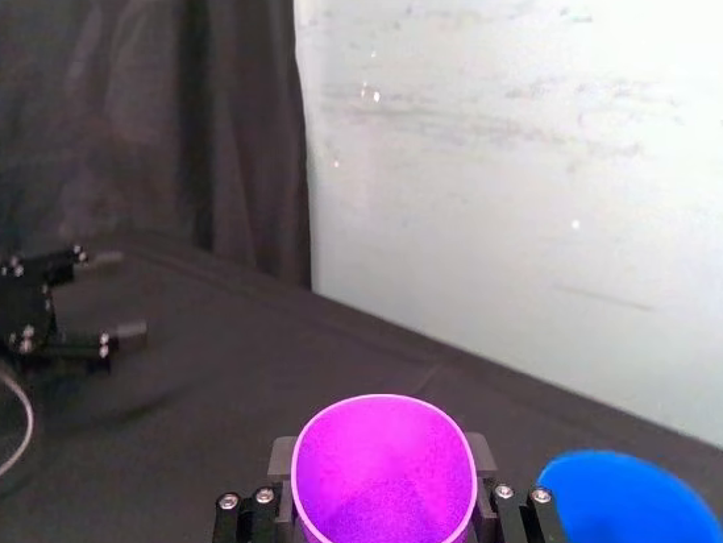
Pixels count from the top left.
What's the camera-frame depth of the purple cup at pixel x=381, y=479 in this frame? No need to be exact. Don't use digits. nineteen centimetres
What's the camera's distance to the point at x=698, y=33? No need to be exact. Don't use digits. fifty-four centimetres
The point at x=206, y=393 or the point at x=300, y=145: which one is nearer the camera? the point at x=206, y=393
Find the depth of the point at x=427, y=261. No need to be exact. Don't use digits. eighty-three centimetres
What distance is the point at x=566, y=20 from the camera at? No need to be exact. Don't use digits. sixty-one centimetres
